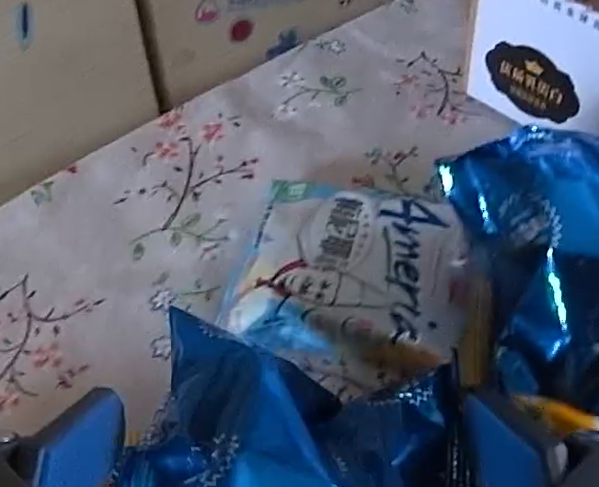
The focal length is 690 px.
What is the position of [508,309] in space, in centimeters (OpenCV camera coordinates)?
(5.4, 1.7, 17.1)

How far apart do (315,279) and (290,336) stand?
0.019 metres

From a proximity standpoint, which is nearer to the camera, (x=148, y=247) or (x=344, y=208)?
(x=344, y=208)

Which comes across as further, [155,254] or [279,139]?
[279,139]

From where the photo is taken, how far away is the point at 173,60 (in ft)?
0.902

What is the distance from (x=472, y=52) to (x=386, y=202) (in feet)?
0.270

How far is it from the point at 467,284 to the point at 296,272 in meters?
0.051

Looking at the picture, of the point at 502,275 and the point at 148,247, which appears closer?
the point at 502,275

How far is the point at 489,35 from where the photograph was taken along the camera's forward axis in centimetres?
24.4

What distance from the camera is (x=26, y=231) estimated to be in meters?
0.245

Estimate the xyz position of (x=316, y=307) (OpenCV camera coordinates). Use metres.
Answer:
(0.005, 0.018, 0.191)

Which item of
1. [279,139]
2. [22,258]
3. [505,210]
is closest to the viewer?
[505,210]

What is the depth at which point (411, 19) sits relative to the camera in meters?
0.322

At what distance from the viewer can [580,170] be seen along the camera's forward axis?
167 millimetres

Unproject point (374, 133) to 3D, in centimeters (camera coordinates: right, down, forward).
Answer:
(3.0, -4.3, 26.8)

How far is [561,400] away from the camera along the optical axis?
16.3 cm

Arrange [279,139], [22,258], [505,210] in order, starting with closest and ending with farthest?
[505,210] < [22,258] < [279,139]

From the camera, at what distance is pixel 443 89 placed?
11.29 inches

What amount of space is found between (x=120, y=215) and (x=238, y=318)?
0.262ft

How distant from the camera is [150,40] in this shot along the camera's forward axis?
0.263 metres

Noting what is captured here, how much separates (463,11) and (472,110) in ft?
0.272

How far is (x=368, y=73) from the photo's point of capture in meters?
0.296

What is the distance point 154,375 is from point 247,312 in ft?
0.120
